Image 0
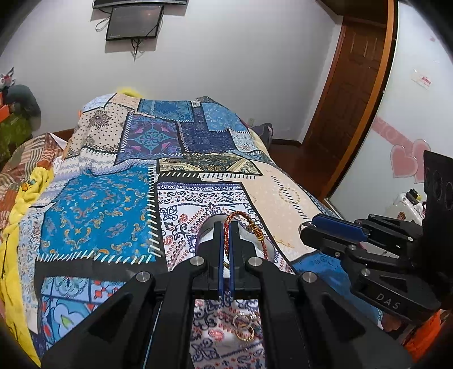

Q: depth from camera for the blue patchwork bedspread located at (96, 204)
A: 8.7 inches
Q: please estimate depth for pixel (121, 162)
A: 15.2 inches
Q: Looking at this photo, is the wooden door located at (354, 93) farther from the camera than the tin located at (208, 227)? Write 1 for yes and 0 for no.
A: 1
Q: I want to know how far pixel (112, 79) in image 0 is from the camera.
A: 37.6 inches
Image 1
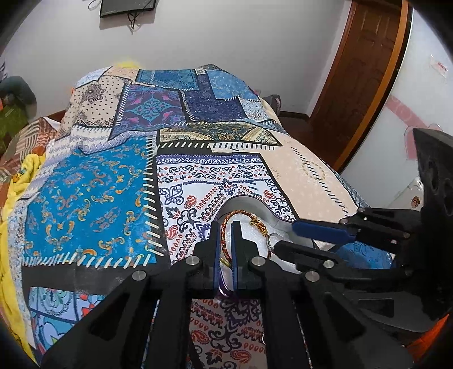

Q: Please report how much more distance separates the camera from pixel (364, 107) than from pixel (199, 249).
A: 42.5 inches
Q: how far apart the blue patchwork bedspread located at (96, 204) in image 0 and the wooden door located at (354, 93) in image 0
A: 83.2 inches
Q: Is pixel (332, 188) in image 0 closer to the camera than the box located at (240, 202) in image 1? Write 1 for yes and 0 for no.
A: 0
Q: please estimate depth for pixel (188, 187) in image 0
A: 12.1 inches
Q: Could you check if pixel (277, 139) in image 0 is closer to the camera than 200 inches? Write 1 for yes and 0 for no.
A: 1
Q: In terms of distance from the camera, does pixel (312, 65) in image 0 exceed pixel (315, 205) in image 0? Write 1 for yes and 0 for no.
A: 1
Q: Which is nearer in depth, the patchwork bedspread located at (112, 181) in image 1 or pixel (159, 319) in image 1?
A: pixel (159, 319) in image 1
